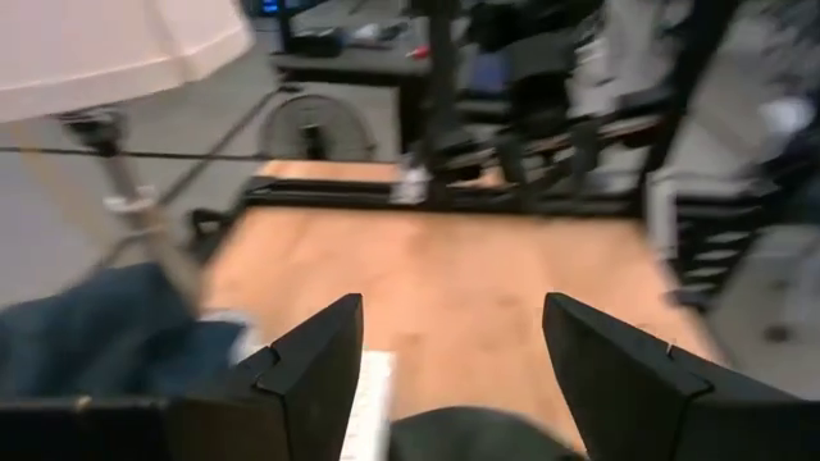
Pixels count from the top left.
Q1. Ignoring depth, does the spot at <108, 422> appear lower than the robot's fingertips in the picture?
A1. Yep.

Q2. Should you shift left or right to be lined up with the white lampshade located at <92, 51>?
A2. left

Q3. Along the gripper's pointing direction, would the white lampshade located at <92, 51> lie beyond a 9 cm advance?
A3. Yep.

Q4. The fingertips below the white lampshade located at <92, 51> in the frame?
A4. Yep.

